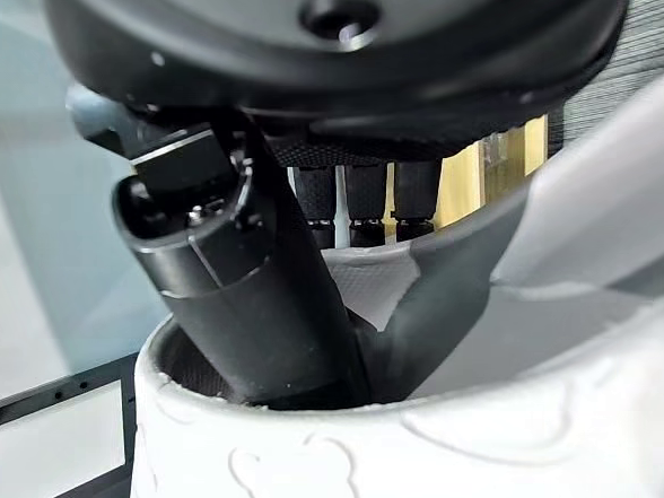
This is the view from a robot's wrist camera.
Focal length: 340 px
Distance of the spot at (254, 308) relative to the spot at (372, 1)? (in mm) 51
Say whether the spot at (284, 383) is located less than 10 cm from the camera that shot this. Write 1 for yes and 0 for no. 1
